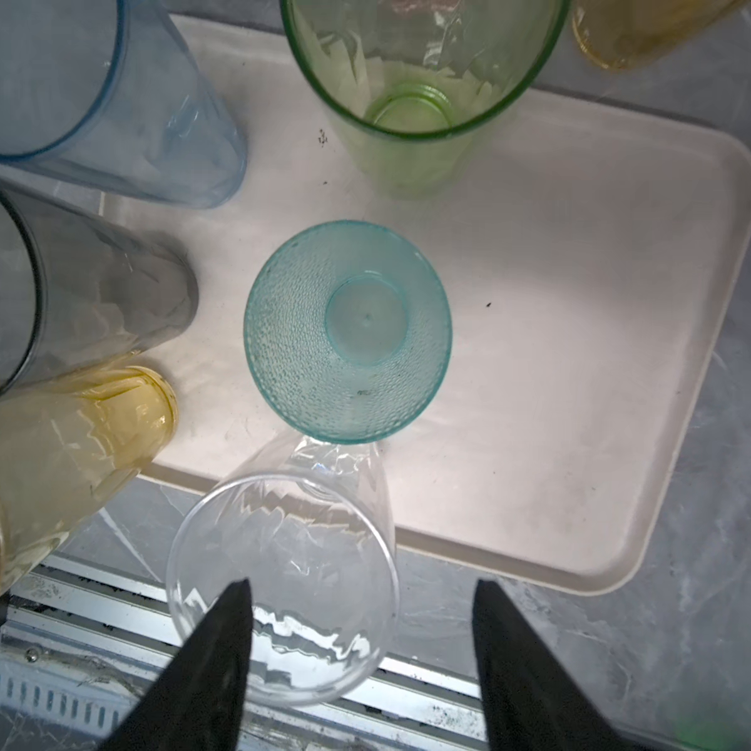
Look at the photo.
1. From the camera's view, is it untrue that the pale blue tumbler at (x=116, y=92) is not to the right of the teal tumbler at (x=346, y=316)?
no
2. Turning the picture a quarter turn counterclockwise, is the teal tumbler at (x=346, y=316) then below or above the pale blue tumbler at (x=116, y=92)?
above
